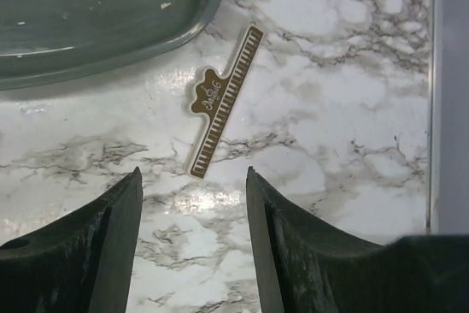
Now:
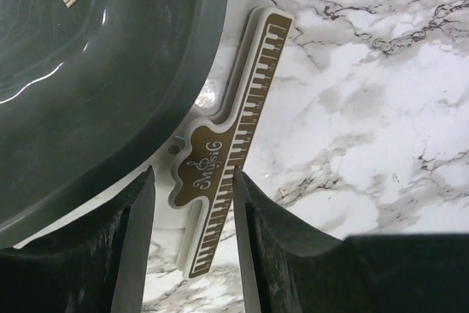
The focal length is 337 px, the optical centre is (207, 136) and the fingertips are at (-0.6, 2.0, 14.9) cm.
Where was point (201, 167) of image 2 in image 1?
[208, 93]
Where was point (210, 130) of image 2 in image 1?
[215, 74]
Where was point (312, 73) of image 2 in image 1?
[275, 67]
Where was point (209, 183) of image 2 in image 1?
[211, 107]
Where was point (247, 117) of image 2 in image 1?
[236, 77]
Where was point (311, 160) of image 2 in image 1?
[275, 121]
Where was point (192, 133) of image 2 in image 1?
[205, 71]
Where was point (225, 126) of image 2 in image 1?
[224, 76]
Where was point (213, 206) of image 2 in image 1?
[212, 126]
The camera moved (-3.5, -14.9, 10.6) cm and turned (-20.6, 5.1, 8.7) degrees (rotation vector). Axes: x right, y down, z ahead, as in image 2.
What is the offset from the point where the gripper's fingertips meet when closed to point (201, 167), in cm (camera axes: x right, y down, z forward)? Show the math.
Same point in image 1: (208, 93)
Lens distortion: small
Without the rotation = (208, 93) rotated by (20.6, -5.1, -8.7) degrees = (159, -39)
Shift in y = -39 − 167 = -206 px
Pixels from centre = -39 − 136 = -175 px
Depth = (focal length × move down − pixels from centre × move ahead) ÷ shift = (337 × (-14.9) − (-175) × 10.6) ÷ (-206) = (-5021.3 − (-1855)) ÷ (-206) = -3166.3 ÷ (-206) = 15.4 cm
Right of the camera = (x − centre x) × depth ÷ focal length = (201 − 207) × 15.4 ÷ 337 = -0.3 cm
Down from the camera = (y − centre y) × depth ÷ focal length = (167 − 136) × 15.4 ÷ 337 = 1.4 cm
Offset = (right, down, depth) − fingertips = (-0.3, 1.4, 15.4) − (-0.6, 2.0, 14.9) = (0.3, -0.6, 0.5) cm
If I closed now, would that point be between the fingertips? maybe
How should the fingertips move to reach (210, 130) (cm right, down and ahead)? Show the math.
Same point in image 1: (215, 74)
Lens distortion: small
Without the rotation = (215, 74) rotated by (20.6, -5.1, -8.7) degrees = (163, -65)
Shift in y = -65 − 130 = -195 px
Pixels from centre = -65 − 136 = -201 px
Depth = (focal length × move down − pixels from centre × move ahead) ÷ shift = (337 × (-14.9) − (-201) × 10.6) ÷ (-195) = (-5021.3 − (-2130.6)) ÷ (-195) = -2890.7 ÷ (-195) = 14.8 cm
Right of the camera = (x − centre x) × depth ÷ focal length = (210 − 207) × 14.8 ÷ 337 = 0.1 cm
Down from the camera = (y − centre y) × depth ÷ focal length = (130 − 136) × 14.8 ÷ 337 = -0.3 cm
Offset = (right, down, depth) − fingertips = (0.1, -0.3, 14.8) − (-0.6, 2.0, 14.9) = (0.7, -2.3, -0.1) cm
If I closed now, would that point be between the fingertips? no
